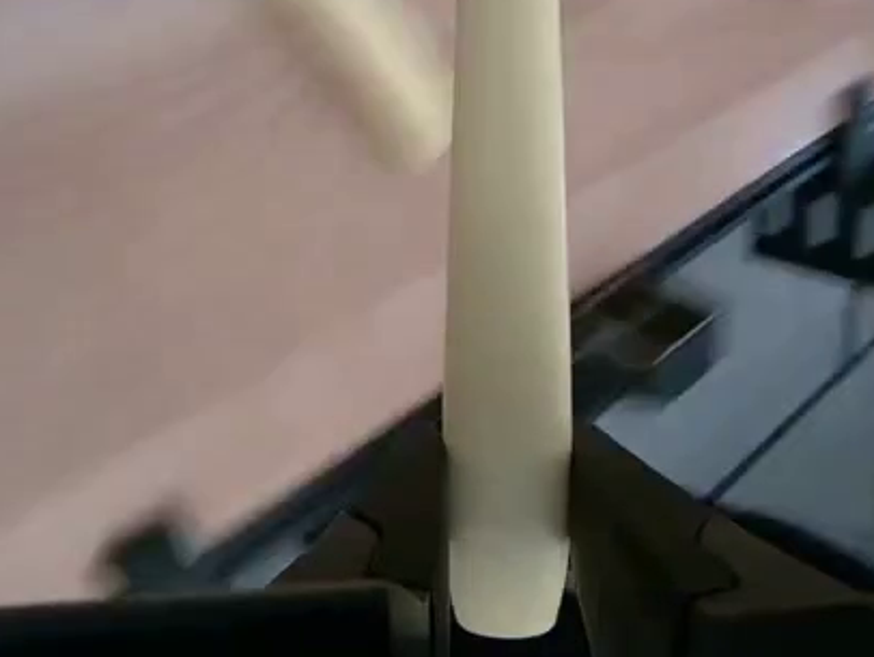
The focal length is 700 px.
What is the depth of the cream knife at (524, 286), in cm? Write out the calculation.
Physical size: about 1.6 cm
Edges: (448, 286), (569, 286)
Size in the image = 569 - 448 = 121 px
Depth = focal length * physical size / size in the image = 700 * 1.6 / 121 = 9.3 cm
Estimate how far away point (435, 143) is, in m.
0.230
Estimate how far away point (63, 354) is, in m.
0.181
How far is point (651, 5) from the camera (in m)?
0.269
